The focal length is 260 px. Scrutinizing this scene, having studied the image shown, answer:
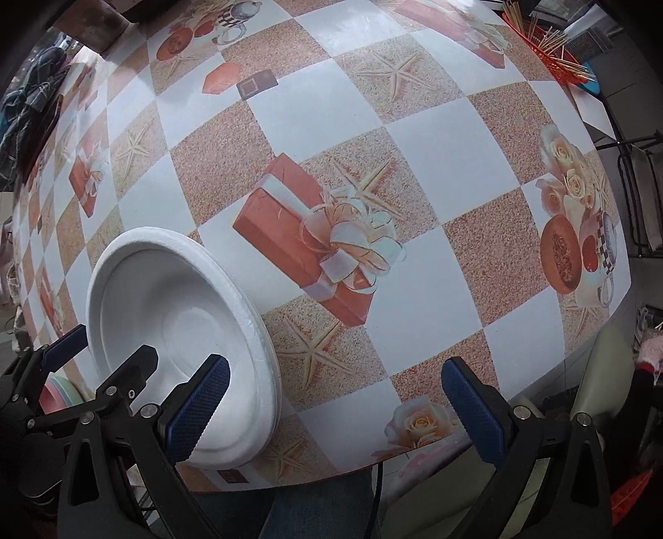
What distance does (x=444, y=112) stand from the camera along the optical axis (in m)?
0.12

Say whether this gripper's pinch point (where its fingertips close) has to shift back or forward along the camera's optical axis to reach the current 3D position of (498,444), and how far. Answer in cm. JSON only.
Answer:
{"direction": "back", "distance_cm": 7.5}

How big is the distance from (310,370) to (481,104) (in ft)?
0.64

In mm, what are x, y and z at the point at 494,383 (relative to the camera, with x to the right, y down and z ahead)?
(104, 65, 132)

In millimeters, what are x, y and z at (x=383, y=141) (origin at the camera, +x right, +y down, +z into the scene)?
(28, -77, 124)

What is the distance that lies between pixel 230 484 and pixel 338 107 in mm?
296

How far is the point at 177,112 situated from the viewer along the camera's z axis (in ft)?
0.42

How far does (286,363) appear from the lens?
0.471 feet

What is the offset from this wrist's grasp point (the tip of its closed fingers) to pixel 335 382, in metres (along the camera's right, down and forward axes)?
(0.001, 0.022, 0.013)

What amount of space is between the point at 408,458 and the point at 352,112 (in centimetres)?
22.7

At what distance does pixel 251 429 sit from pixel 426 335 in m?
0.10

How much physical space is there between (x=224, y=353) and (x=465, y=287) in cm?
14.3

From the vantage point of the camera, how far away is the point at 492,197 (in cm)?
12.0

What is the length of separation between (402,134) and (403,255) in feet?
0.22

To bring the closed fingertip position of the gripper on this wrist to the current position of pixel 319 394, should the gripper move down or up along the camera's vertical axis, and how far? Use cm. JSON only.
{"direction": "down", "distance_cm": 3.1}

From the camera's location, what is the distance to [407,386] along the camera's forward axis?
0.14 m

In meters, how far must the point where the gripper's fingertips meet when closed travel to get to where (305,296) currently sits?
0.03

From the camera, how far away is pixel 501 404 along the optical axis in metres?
0.07

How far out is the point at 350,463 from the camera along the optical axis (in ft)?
0.48

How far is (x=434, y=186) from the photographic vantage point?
0.407 ft

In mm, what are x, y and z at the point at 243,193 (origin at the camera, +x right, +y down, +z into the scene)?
(-50, -51, 133)

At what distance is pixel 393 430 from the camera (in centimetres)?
14.1
